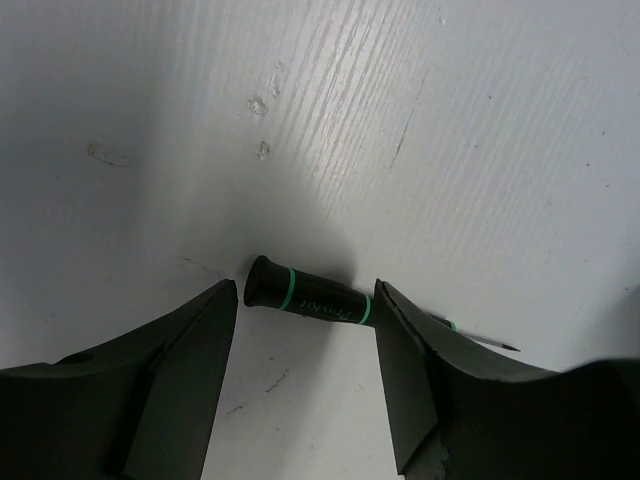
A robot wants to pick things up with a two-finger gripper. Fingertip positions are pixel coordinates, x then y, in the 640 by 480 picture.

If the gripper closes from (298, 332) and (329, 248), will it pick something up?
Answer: Yes

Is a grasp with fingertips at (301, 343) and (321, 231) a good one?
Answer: Yes

